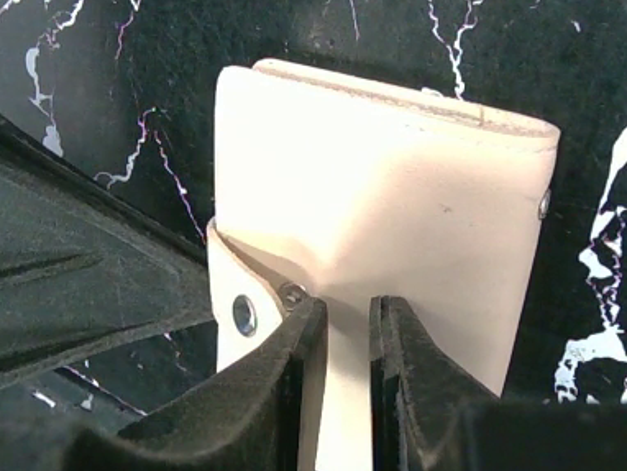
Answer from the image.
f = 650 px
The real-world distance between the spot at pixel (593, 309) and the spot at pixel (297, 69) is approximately 87 millimetres.
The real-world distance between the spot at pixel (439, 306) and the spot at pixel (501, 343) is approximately 16 millimetres.
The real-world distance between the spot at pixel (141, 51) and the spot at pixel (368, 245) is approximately 85 millimetres.
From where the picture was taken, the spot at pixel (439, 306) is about 140 millimetres away.
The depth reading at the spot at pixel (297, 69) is 150 millimetres.
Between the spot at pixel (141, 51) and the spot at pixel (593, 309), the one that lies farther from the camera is the spot at pixel (141, 51).
